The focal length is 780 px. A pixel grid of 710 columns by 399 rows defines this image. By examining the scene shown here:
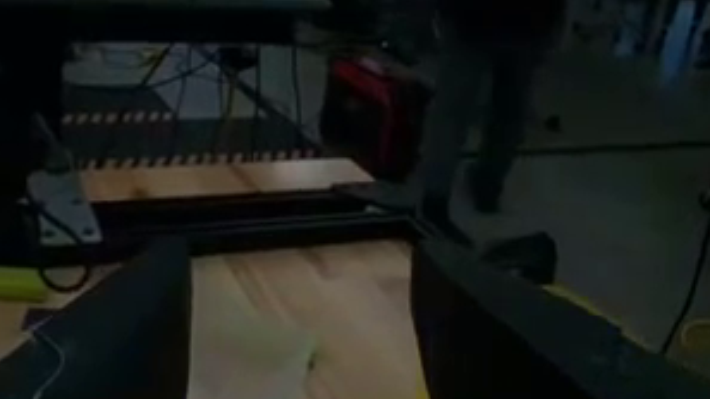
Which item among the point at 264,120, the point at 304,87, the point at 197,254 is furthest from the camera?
the point at 304,87

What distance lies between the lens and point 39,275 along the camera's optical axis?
552 mm

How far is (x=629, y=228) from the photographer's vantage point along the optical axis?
297.1 centimetres

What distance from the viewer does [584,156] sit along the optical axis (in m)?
3.612

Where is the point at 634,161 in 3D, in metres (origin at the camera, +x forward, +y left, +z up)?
(3.644, -1.210, 0.179)

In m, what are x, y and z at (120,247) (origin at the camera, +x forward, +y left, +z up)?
(0.602, 0.187, -0.038)

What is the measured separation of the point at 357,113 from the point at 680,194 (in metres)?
1.362

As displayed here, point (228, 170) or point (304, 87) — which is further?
point (304, 87)

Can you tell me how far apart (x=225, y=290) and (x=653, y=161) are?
339.5cm

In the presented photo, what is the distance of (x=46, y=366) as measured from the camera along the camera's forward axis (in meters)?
0.066

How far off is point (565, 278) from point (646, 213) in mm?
769

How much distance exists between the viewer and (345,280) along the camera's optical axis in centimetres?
64.9

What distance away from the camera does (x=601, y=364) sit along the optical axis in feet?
0.246

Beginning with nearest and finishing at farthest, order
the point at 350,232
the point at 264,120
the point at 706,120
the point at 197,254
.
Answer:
1. the point at 197,254
2. the point at 350,232
3. the point at 264,120
4. the point at 706,120

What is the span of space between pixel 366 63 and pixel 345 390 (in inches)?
102.92

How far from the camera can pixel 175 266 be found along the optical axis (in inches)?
3.69

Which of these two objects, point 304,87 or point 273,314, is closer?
point 273,314

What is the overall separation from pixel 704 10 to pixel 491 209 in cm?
238.5

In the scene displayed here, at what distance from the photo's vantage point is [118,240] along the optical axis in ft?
1.987

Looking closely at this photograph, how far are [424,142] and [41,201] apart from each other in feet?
8.148

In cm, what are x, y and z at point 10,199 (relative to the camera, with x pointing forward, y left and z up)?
(55.4, 25.9, -0.1)

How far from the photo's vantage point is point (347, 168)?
2.756 feet
